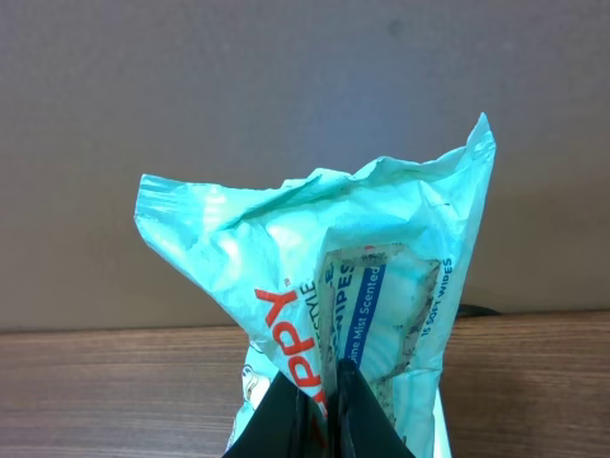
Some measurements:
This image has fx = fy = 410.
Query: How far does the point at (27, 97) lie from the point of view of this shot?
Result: Approximately 21.6 cm.
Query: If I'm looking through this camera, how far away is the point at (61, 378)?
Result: Approximately 36.2 cm.
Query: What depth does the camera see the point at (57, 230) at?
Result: Approximately 29.4 cm.
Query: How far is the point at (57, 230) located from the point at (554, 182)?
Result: Approximately 31.3 cm.
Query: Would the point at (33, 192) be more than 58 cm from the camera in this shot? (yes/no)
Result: No.
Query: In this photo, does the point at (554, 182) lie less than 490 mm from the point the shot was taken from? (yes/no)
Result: Yes.
